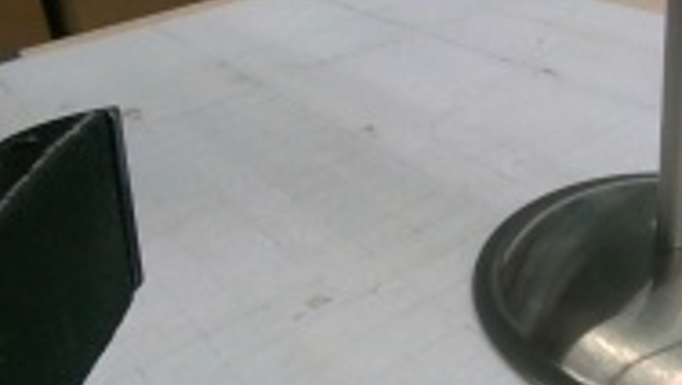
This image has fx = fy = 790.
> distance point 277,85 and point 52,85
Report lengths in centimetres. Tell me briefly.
Somewhere around 16.2 cm.
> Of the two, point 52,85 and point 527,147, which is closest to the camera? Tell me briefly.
Should be point 527,147.
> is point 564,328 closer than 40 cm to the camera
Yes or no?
Yes.
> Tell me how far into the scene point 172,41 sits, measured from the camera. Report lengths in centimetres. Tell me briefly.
I'd say 59.2 cm.
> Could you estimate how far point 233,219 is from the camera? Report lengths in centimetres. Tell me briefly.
Its depth is about 35.1 cm.
